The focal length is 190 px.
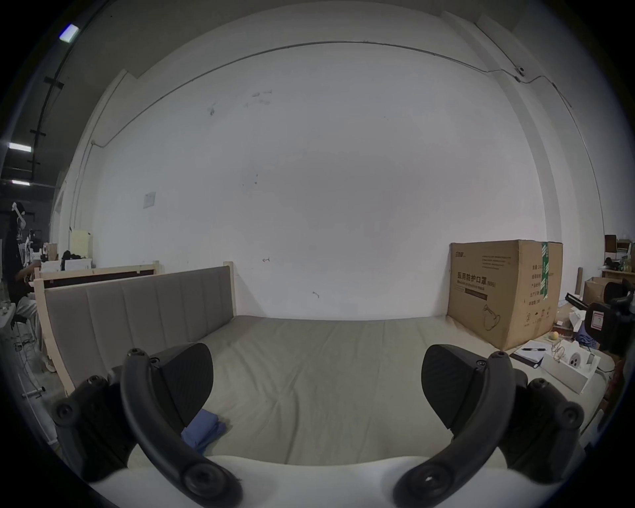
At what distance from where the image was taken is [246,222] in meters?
1.24

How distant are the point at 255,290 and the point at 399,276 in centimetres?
96.3

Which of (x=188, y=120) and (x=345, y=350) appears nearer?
(x=345, y=350)

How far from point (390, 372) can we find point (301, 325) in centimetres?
62.3

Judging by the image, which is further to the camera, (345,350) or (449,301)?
(449,301)

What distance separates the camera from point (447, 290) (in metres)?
1.09

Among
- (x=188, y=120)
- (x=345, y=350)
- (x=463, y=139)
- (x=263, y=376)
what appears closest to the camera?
(x=263, y=376)

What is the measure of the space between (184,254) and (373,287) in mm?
1493

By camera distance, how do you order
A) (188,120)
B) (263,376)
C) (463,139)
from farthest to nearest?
1. (188,120)
2. (463,139)
3. (263,376)

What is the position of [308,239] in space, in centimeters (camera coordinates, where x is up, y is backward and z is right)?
(9.7, -119.3, -6.0)

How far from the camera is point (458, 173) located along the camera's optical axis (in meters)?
1.04

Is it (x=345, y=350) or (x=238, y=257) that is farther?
(x=238, y=257)

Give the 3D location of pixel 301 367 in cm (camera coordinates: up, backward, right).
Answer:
(-43.0, -62.9, -6.2)

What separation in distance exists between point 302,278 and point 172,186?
1499 mm

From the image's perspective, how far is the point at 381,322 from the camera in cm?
106.6

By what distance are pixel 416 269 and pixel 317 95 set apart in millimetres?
1526

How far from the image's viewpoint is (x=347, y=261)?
1167 millimetres

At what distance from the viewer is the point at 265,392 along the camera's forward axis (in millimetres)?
472

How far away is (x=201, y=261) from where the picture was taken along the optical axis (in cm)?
129.0

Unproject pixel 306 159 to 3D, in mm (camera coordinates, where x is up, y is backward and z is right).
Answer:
(657, -1184, -79)

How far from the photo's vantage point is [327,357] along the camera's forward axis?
0.70 m

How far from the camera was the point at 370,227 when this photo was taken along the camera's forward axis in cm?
114.6

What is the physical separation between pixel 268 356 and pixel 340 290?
2.042 feet
